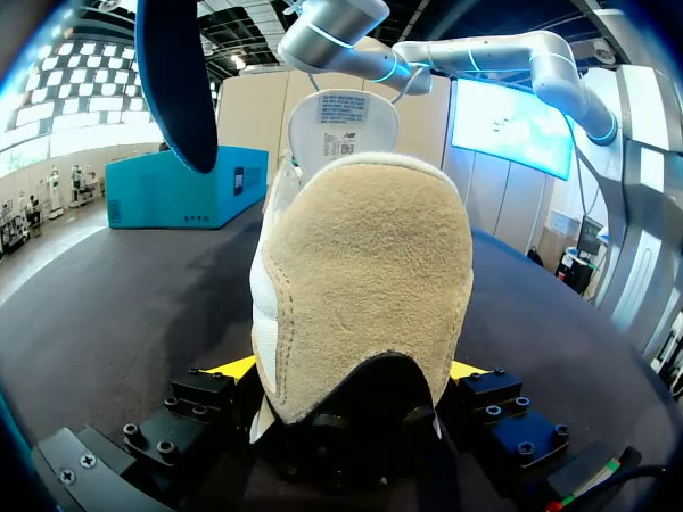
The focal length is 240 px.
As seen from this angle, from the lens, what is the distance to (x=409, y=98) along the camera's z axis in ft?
5.940

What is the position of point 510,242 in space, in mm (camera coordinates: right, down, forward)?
(1903, -171, 2235)

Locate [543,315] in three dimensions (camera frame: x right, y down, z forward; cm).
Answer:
(25.0, 7.1, 21.3)

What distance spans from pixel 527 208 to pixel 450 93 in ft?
4.867

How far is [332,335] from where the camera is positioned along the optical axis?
63 millimetres

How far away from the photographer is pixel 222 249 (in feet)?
0.969

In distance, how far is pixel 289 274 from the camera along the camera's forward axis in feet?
0.215

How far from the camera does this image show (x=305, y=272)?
2.53 inches

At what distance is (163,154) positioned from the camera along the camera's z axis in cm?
29.8

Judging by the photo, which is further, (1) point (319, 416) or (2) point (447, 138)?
(2) point (447, 138)

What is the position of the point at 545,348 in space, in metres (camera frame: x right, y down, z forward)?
(0.198, 0.088, 0.157)

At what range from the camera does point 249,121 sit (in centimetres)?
215.1

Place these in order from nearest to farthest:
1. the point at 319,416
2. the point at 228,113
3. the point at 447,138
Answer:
the point at 319,416 → the point at 447,138 → the point at 228,113

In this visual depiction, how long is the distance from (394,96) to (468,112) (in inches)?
27.29

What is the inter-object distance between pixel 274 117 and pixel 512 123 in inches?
86.85

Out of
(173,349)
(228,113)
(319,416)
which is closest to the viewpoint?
(319,416)

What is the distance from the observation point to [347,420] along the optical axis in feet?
0.194

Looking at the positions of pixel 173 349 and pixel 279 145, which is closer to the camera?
pixel 173 349

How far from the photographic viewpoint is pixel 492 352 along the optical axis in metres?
0.160

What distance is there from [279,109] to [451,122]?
1.675 m

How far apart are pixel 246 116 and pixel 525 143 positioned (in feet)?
8.704

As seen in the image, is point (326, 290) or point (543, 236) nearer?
point (326, 290)

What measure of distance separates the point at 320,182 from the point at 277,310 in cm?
3.7
